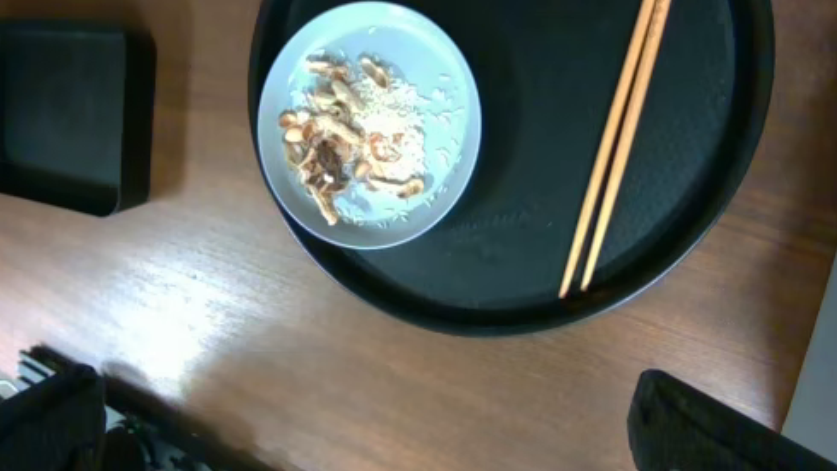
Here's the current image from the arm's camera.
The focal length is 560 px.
> How far apart are the jaw tips and the plate near <378, 31>?
About 0.369 meters straight-line.
